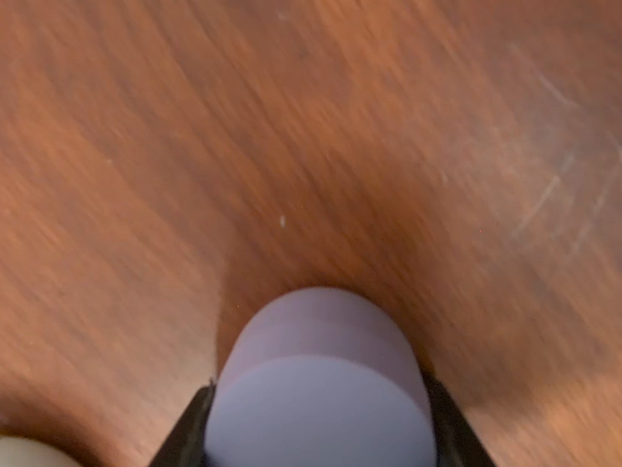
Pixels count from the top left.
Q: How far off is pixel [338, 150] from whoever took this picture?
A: approx. 78 millimeters
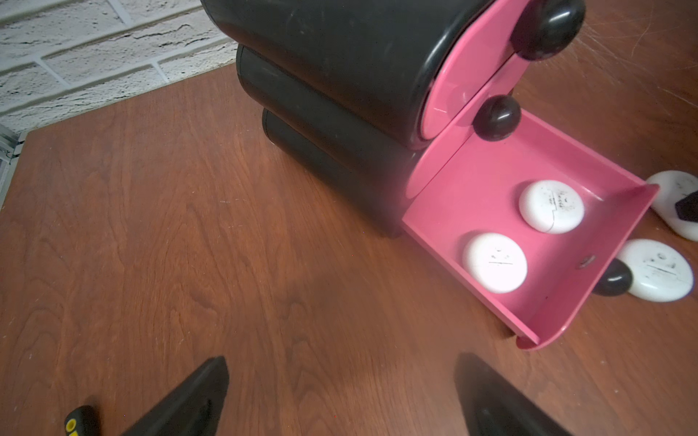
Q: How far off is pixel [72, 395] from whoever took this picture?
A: approx. 227 millimeters
